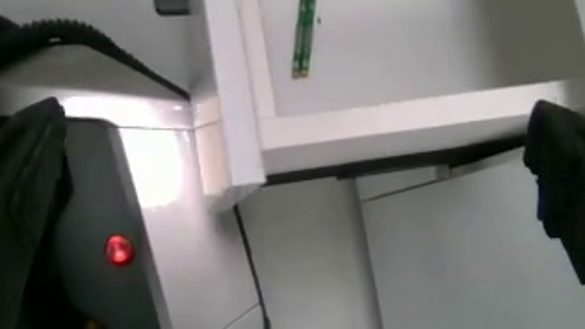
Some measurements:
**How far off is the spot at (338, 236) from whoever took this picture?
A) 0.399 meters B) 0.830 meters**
B) 0.830 meters

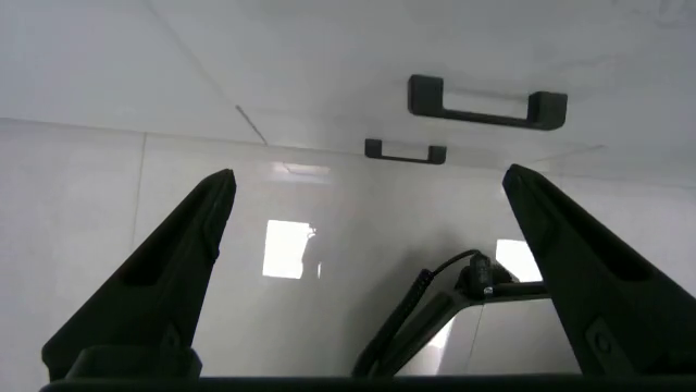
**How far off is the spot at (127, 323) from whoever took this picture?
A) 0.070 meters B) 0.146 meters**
A) 0.070 meters

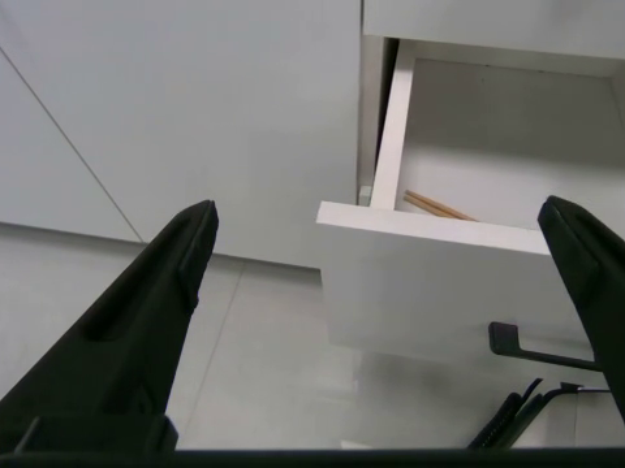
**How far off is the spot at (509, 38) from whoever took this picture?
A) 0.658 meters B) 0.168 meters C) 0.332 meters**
C) 0.332 meters

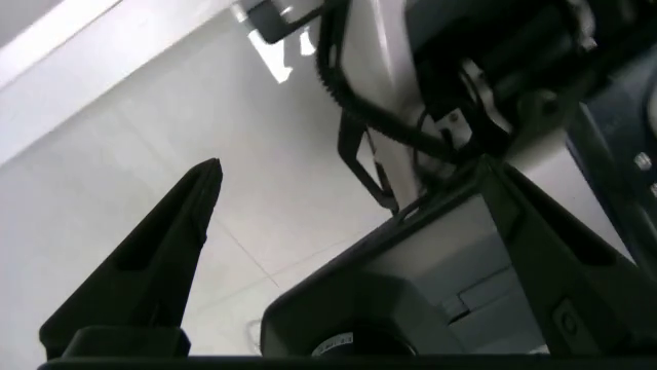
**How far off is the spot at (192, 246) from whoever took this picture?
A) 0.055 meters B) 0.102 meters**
B) 0.102 meters

